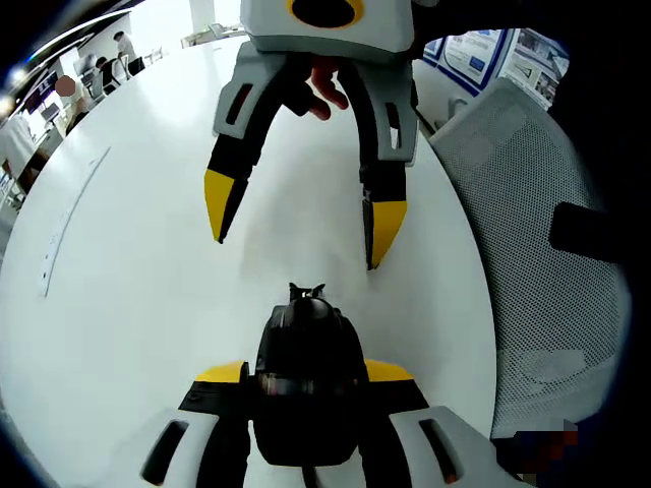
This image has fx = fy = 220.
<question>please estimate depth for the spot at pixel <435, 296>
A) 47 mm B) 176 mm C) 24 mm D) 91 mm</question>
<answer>B)</answer>
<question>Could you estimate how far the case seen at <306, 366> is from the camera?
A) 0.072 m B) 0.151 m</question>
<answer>A)</answer>
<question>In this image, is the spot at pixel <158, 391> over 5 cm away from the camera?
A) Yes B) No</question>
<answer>A)</answer>
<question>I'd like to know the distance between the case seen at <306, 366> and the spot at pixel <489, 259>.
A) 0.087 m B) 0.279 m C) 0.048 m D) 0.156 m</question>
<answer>B)</answer>
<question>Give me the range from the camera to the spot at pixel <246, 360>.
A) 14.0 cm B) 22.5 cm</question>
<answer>A)</answer>
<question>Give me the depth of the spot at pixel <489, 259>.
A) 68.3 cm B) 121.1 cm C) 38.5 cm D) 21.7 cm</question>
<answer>D)</answer>
